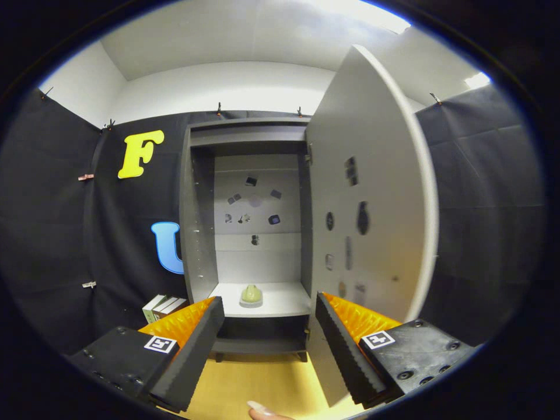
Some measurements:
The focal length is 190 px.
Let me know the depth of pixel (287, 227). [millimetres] 765
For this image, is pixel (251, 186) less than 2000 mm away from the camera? yes
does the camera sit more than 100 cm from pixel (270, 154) no
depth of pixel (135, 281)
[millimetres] 713
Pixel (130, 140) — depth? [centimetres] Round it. 75
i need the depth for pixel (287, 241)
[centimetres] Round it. 76
